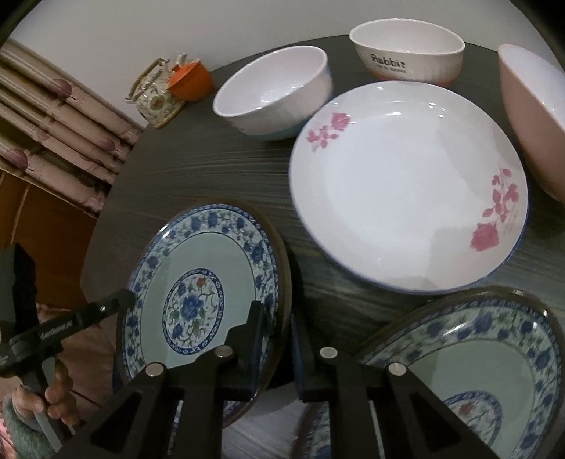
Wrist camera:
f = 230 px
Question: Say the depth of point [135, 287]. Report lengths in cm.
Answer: Point [135, 287] sits 19.7 cm from the camera.

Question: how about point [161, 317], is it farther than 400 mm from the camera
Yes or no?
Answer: no

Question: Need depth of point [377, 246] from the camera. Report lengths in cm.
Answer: Point [377, 246] lies at roughly 13.1 cm from the camera.

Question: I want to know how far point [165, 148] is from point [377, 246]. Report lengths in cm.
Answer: The actual distance between point [165, 148] and point [377, 246] is close to 37.6 cm.

